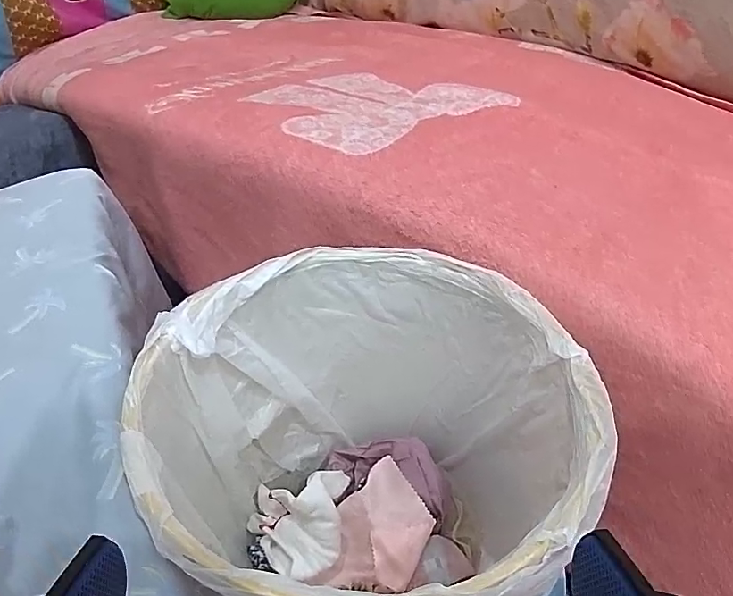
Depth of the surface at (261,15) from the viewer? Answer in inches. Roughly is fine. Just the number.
46
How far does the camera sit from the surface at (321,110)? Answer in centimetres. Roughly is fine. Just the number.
53
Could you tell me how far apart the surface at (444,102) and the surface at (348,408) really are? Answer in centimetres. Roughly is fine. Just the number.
35
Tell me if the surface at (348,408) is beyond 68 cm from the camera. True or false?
false
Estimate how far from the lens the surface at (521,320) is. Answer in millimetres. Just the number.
325
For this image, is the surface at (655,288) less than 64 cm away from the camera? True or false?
true
